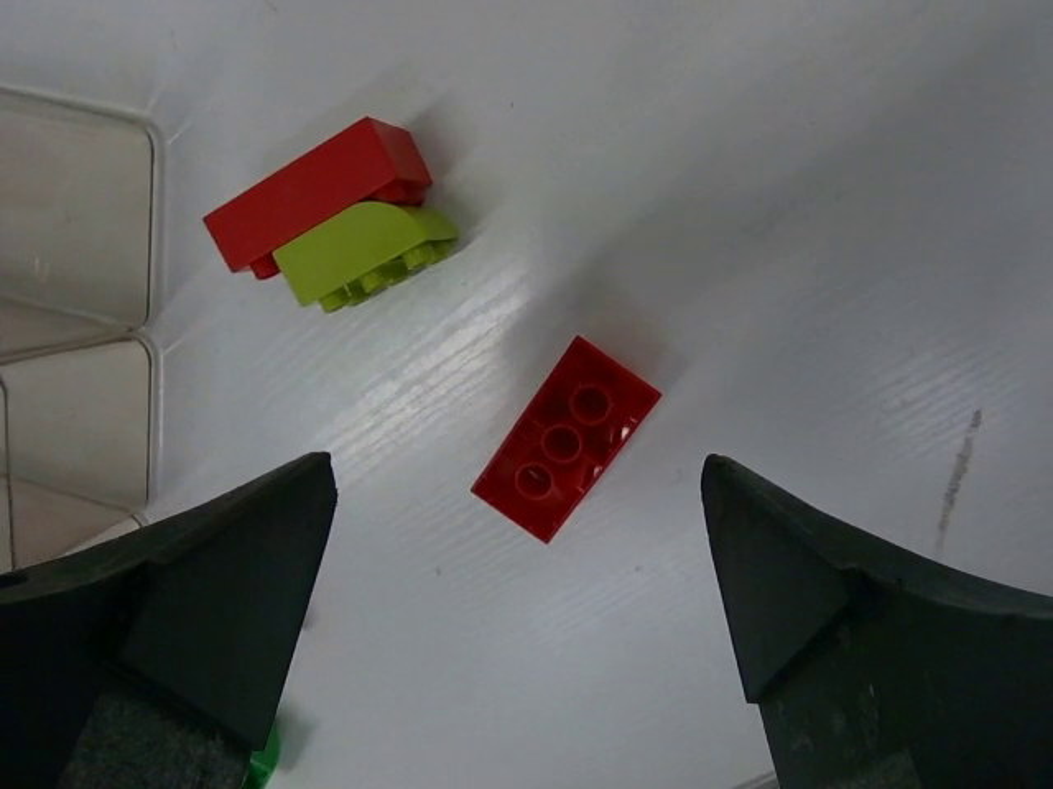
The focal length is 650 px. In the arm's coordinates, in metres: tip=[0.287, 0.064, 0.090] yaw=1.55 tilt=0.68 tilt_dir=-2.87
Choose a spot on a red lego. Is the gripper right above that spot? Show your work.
Red lego: at (589, 403)
Where the gripper would land: (562, 413)
Error right in the picture ≈ 0.008 m
Error up in the picture ≈ 0.003 m
Picture right, in the arm's axes = (cos(yaw), sin(yaw)) = (cos(1.55), sin(1.55)) = (0.021, 1.000)
Picture up, in the arm's axes = (-sin(yaw), cos(yaw)) = (-1.000, 0.021)
Move = error right × picture right + error up × picture up = 0.008 × (0.021, 1.000) + 0.003 × (-1.000, 0.021) = (-0.003, 0.008) m
Target = tip + move = (0.287, 0.064) + (-0.003, 0.008) = (0.284, 0.072) m
Length of the move = √((-0.003)² + 0.008²) = 0.009 m
Lined up (within 0.02 m)? 0.009 < 0.02, so yes
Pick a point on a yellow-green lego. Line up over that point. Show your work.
Yellow-green lego: at (374, 245)
Where the gripper would land: (562, 413)
Error right in the picture ≈ -0.055 m
Error up in the picture ≈ 0.051 m
Picture right, in the arm's axes = (cos(yaw), sin(yaw)) = (cos(1.55), sin(1.55)) = (0.021, 1.000)
Picture up, in the arm's axes = (-sin(yaw), cos(yaw)) = (-1.000, 0.021)
Move = error right × picture right + error up × picture up = -0.055 × (0.021, 1.000) + 0.051 × (-1.000, 0.021) = (-0.052, -0.054) m
Target = tip + move = (0.287, 0.064) + (-0.052, -0.054) = (0.235, 0.010) m
Length of the move = √((-0.052)² + (-0.054)²) = 0.075 m
Lined up before the move (within 0.02 m)? 0.075 ≥ 0.02, so no
